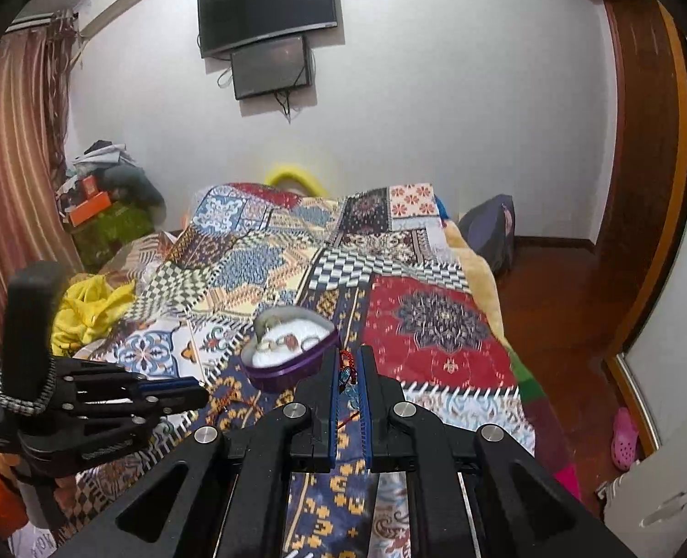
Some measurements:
* **the spot at pixel (326, 306) depth (from camera):** 350 millimetres
* **farther object (the spot at pixel (403, 278) | the spot at pixel (397, 71)):** the spot at pixel (397, 71)
* **closer: the spot at pixel (244, 185) or the spot at pixel (175, 105):** the spot at pixel (244, 185)
* **sensor-to-spot at pixel (209, 67) distance:** 1088 millimetres
* **the spot at pixel (361, 163) distance from viewpoint:** 1386 millimetres
